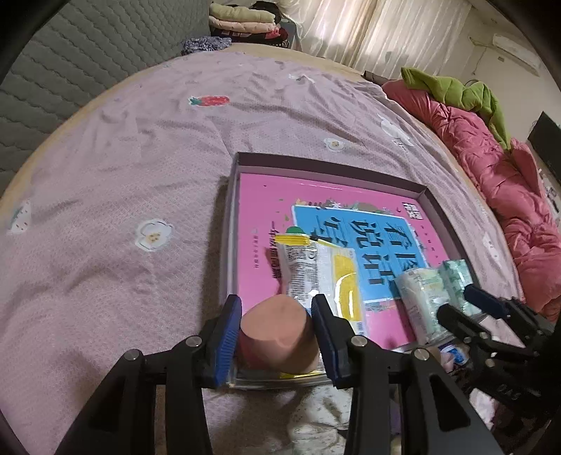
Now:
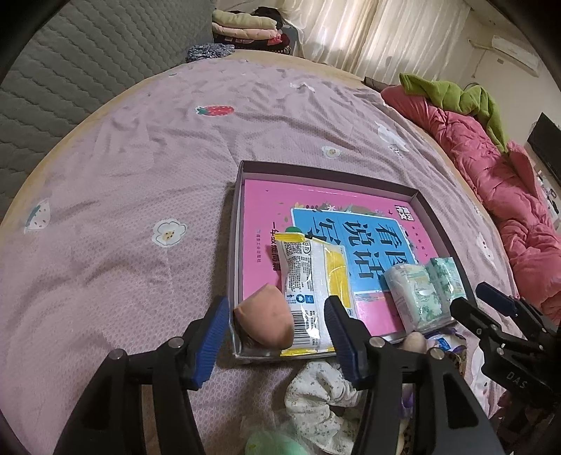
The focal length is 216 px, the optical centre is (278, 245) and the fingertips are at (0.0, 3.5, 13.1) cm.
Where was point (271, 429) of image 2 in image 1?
out of view
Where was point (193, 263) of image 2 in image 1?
[180, 269]
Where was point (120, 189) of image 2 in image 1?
[104, 185]
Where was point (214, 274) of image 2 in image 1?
[205, 282]
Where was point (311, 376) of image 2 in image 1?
[317, 402]
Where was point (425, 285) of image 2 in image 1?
[439, 292]
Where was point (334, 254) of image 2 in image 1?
[342, 258]
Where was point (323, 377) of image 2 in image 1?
[331, 402]
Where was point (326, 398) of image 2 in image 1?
[335, 424]
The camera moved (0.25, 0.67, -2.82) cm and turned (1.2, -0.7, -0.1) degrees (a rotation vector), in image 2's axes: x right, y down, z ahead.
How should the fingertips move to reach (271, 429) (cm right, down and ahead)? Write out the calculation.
In image 1: out of view, so can't triangulate
Depth ≈ 12.3 cm
Right of the camera ≈ -0.5 cm
Down from the camera ≈ 14.5 cm
From the fingertips = (right, down, depth) − fingertips = (-0.5, 14.5, 12.3) − (0.0, 3.5, 13.1) = (-0.5, 11.0, -0.8) cm
Would the fingertips close on that exact spot? no
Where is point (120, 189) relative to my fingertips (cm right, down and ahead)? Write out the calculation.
In image 1: (104, 185)
Lens distortion: too large to triangulate
Depth ≈ 21.1 cm
Right of the camera ≈ -19.8 cm
Down from the camera ≈ -7.0 cm
From the fingertips = (right, down, depth) − fingertips = (-19.8, -7.0, 21.1) − (0.0, 3.5, 13.1) = (-19.8, -10.5, 8.0) cm
Would the fingertips close on that exact spot? no
